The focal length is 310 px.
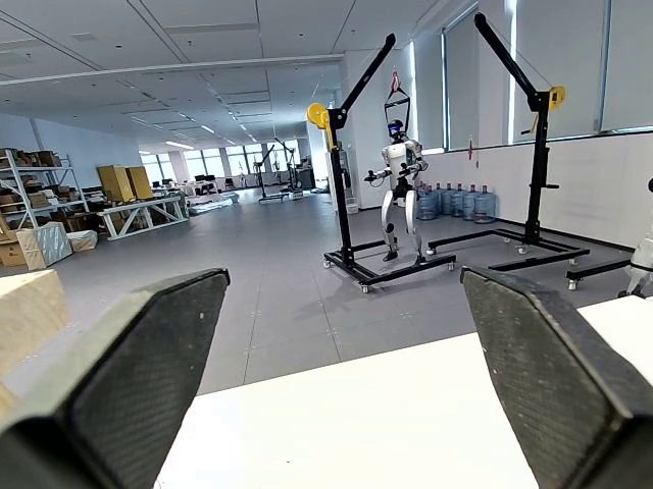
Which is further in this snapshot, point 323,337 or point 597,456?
point 323,337

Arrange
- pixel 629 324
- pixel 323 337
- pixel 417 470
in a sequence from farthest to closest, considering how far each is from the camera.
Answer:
pixel 323 337 > pixel 629 324 > pixel 417 470

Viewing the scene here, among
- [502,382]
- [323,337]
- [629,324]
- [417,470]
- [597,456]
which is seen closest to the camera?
[597,456]

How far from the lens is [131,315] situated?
65 mm

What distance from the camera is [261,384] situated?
38.9 centimetres

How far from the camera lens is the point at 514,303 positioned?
0.072 meters

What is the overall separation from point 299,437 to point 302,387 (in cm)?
7.0

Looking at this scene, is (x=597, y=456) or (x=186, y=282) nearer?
(x=597, y=456)

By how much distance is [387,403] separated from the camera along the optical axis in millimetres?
336

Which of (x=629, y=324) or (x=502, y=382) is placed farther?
(x=629, y=324)

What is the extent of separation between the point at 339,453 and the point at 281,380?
0.430 ft

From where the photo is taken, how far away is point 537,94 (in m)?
2.254

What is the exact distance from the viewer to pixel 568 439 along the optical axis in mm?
61

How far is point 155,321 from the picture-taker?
69mm

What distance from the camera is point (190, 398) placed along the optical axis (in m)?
0.083

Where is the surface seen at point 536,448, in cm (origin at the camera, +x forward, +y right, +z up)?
(6.8, 4.4, -4.2)

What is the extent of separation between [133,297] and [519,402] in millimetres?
92

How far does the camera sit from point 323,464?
0.911ft

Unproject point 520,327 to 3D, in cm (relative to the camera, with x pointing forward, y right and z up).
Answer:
(7.0, 4.1, -1.5)

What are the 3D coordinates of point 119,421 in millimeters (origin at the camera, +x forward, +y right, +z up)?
(63, -45, -33)

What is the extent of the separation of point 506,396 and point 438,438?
0.254 meters

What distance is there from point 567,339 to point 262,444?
320 mm
